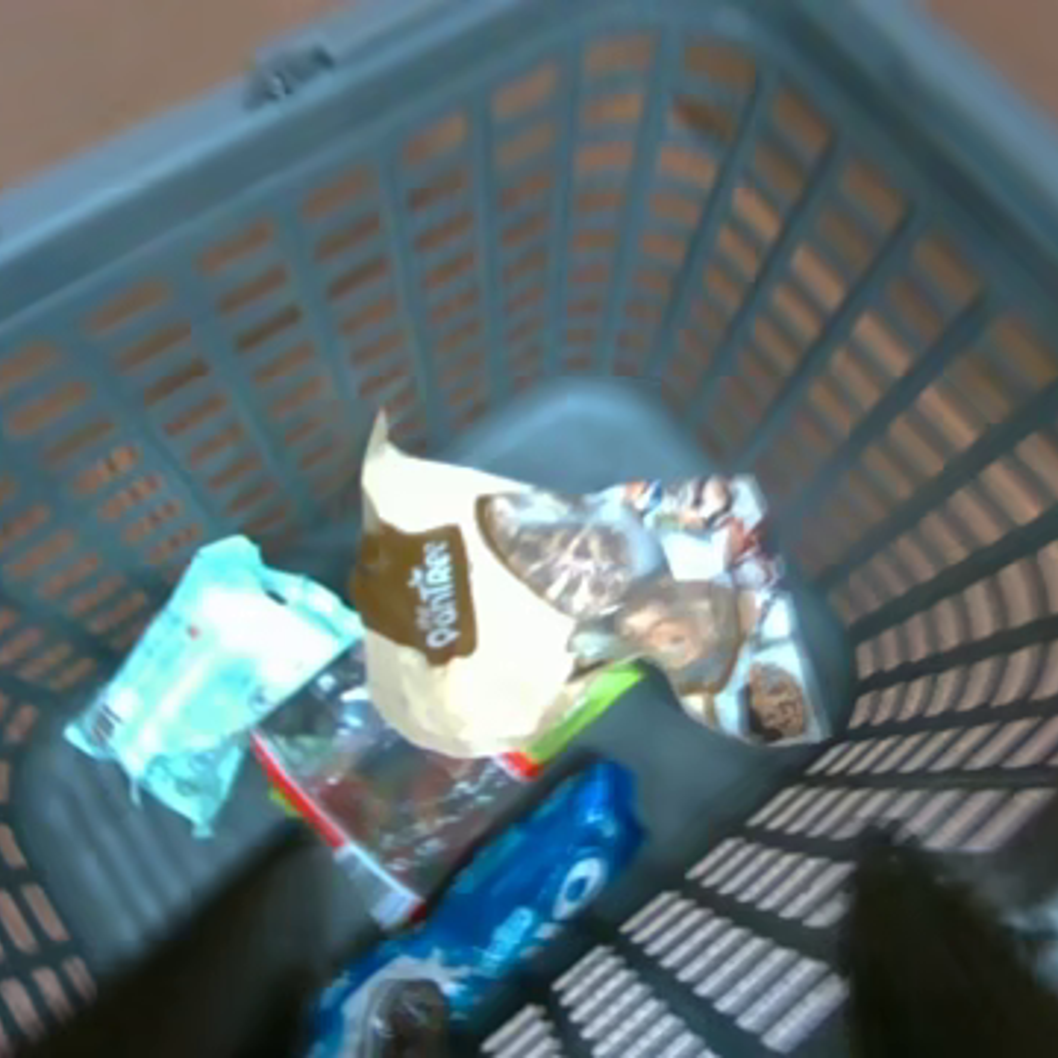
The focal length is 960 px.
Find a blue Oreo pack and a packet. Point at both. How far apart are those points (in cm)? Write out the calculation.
Blue Oreo pack: at (551, 862), depth ≈ 39.9 cm
Packet: at (251, 630), depth ≈ 41.1 cm
Difference in the image plane ≈ 16.1 cm
Depth difference = 41.1 - 39.9 = 1.2 cm
Straight-line distance = sqrt(difference in the image plane^2 + depth difference^2) = sqrt(16.1^2 + 1.2^2) = 16.1 cm
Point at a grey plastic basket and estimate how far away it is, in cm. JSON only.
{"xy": [648, 236], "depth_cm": 39.3}
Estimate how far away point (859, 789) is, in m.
0.35
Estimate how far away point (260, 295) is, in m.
0.31
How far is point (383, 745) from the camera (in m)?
0.42
